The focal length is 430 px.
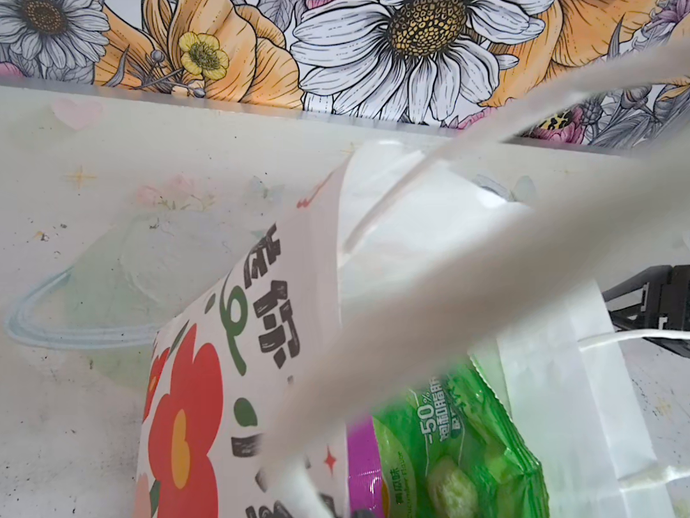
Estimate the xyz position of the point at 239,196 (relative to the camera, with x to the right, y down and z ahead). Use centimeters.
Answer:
(-12.3, -6.5, 50.9)

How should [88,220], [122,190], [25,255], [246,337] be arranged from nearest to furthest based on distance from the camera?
[246,337]
[25,255]
[88,220]
[122,190]

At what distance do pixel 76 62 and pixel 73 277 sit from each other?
0.943ft

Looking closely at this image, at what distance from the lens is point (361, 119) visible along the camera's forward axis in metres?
0.671

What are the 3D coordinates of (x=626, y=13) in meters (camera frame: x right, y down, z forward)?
(0.395, -0.318, 0.624)

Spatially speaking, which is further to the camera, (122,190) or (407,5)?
(407,5)

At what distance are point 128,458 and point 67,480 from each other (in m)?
0.042

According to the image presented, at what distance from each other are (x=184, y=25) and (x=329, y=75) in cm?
18.8

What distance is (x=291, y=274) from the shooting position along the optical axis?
13.3 cm

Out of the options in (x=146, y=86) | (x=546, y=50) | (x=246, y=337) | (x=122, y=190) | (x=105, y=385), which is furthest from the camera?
(x=546, y=50)

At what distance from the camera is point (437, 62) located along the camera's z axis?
2.066ft

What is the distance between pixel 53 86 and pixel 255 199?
28.1cm

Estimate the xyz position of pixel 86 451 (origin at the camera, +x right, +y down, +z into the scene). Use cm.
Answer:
(-20.1, 14.1, 32.9)

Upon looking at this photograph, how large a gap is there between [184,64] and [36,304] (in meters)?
0.335

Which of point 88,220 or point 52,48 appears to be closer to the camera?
point 88,220

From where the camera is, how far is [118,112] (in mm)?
530

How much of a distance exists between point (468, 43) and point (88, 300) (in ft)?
1.825

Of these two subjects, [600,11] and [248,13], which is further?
[600,11]

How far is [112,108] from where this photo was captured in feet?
1.739

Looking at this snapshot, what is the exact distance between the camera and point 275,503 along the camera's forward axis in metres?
0.110

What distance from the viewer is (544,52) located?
25.56 inches

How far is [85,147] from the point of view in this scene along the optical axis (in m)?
0.490

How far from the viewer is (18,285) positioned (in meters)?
0.386
